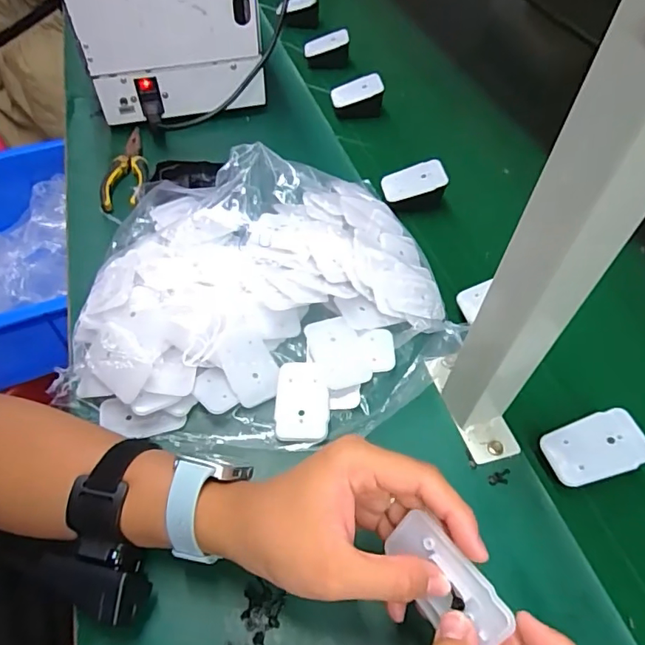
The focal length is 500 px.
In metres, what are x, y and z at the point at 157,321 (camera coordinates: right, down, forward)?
(-0.136, -0.001, 0.402)

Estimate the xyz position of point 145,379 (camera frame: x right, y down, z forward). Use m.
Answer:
(-0.144, 0.046, 0.395)

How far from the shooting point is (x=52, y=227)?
0.737 meters

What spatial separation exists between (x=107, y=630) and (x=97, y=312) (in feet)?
0.796

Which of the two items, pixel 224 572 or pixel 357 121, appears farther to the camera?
pixel 357 121

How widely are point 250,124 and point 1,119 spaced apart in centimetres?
104.7

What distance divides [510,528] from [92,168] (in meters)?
0.612

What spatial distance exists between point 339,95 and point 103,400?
0.511 m

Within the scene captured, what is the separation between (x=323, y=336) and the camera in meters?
0.440

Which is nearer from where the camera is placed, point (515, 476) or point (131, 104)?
point (515, 476)

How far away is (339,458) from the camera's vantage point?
266 millimetres

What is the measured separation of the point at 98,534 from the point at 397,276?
0.320 metres

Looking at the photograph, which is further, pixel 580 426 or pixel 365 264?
pixel 365 264

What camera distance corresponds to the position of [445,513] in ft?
0.807

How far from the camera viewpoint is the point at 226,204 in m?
0.457

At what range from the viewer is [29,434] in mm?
330

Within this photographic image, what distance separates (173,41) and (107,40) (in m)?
0.075

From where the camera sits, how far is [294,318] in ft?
1.514

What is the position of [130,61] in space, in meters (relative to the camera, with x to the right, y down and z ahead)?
(-0.233, -0.316, 0.597)

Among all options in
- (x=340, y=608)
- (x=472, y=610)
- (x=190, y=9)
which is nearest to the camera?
(x=472, y=610)

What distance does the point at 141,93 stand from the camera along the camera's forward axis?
62.8cm

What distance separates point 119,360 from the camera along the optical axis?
37.9cm

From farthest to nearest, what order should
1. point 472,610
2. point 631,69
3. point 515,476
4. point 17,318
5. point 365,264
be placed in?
point 17,318 > point 365,264 > point 515,476 > point 472,610 > point 631,69
